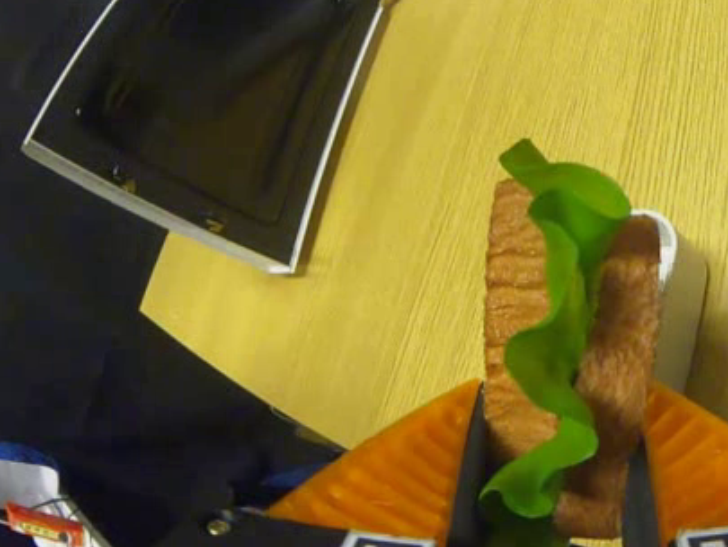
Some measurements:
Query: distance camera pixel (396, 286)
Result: 37.4 centimetres
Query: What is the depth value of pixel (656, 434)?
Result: 11.0 centimetres
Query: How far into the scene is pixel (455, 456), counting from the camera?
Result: 11.6 centimetres
